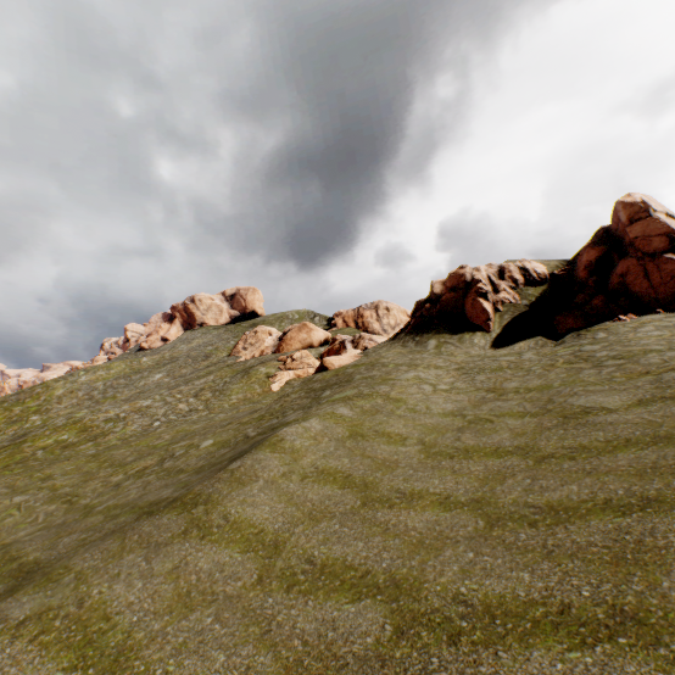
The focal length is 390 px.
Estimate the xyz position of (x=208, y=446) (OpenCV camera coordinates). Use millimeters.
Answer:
(-7066, 6013, 20883)

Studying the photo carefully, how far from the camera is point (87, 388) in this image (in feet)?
219

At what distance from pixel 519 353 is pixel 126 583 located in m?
21.4

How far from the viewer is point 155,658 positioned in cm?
547

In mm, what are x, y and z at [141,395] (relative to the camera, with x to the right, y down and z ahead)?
(-29452, 8835, 56928)

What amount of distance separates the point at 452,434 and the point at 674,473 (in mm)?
6466

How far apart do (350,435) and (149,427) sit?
3177 cm

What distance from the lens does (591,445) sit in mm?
9773

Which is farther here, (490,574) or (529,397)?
(529,397)

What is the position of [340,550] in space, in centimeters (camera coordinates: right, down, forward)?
(4, 413, 749)

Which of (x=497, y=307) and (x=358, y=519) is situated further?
(x=497, y=307)

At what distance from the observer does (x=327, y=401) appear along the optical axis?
1999 cm

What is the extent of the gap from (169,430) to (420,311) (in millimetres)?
23724

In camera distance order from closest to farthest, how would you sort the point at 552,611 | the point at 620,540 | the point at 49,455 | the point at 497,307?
the point at 552,611
the point at 620,540
the point at 497,307
the point at 49,455

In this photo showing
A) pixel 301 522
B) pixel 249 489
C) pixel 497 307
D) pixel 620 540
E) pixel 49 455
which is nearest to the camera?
pixel 620 540

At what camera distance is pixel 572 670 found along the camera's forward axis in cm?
378

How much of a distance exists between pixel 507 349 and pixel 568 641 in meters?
22.6

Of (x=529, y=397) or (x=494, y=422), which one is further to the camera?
(x=529, y=397)

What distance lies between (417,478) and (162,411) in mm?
39489

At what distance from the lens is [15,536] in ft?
48.4

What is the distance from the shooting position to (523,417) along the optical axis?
13.4m

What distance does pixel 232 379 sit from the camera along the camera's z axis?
50.5 m

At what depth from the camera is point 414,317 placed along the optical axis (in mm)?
35021
